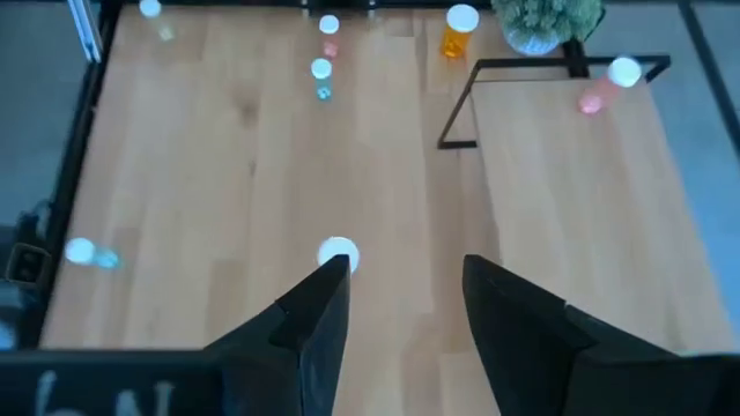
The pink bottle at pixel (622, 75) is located 0.348 m from the end effector's fingertips.
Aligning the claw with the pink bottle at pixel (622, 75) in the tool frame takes 0.222 m to the right and 0.049 m up.
